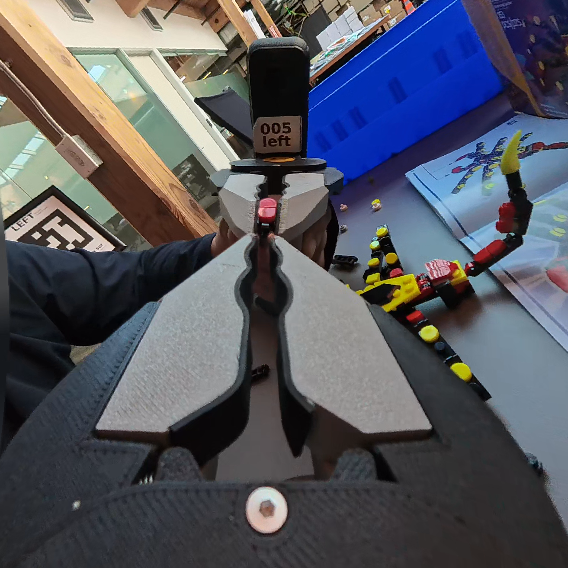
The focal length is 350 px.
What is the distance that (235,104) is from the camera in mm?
1275

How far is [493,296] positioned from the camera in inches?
7.48

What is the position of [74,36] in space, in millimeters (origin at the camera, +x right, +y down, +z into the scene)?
(-2201, -2583, 3383)

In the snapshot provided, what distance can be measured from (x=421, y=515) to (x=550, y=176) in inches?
9.45

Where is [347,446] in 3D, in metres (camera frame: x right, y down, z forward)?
(0.011, 0.030, 0.067)

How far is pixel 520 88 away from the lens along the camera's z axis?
11.25 inches

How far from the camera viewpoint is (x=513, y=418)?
14.4cm

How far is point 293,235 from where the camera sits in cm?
16.5

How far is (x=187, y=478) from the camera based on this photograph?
0.057 metres

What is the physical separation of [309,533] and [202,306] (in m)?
0.058

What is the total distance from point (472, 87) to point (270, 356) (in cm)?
34.4

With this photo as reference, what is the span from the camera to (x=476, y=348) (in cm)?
17.5

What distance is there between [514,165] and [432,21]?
0.261 m

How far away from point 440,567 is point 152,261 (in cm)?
44.3

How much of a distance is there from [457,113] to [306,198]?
304mm

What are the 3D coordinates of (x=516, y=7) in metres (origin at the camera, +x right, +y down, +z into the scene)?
(0.144, -0.174, 0.221)

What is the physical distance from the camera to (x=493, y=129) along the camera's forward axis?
32.4 centimetres

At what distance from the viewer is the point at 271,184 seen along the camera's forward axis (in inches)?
9.81
